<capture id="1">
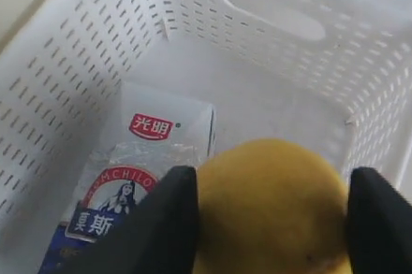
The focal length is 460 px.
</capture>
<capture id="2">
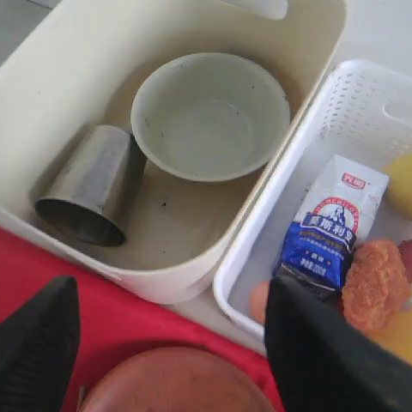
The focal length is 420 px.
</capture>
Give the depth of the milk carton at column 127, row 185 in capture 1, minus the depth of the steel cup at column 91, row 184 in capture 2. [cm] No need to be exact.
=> -13 centimetres.
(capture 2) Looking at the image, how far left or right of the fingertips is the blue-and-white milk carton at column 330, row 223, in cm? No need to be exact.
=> Right 11 centimetres.
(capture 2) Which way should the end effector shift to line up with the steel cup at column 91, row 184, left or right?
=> Left.
